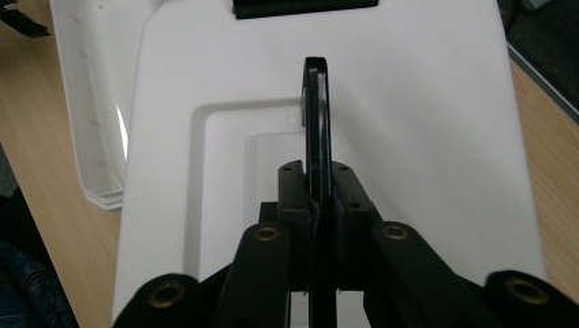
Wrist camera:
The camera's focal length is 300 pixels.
Relative to the camera, the spot at (44, 51) is deeper than the spot at (329, 204) by 32.3 centimetres.
In this photo, of the spot at (265, 246) and the spot at (363, 82), the one closer to the camera is the spot at (265, 246).
The spot at (329, 204) lies at a distance from the spot at (391, 97) of about 6.9 centimetres.
Measured from the camera, the spot at (391, 97) is 13.1 centimetres away.
The range from the camera to the spot at (134, 33) is 37.2 centimetres.
Along the camera's viewing axis, the spot at (21, 58) is 40.8 centimetres out.
Measured point to point, the spot at (44, 51) and the spot at (265, 246) are 51.1 centimetres apart.
